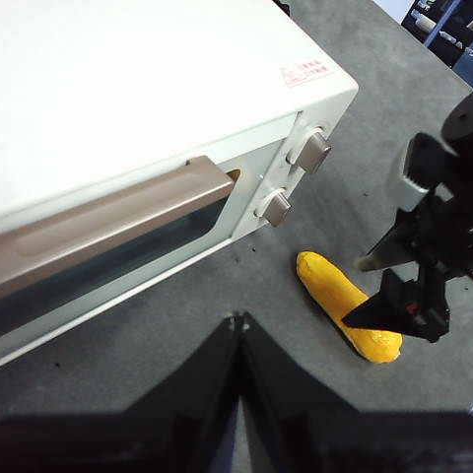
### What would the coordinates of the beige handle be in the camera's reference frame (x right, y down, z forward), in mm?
(-96, 10, 188)

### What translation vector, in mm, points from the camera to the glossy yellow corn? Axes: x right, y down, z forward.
(89, 49, 445)

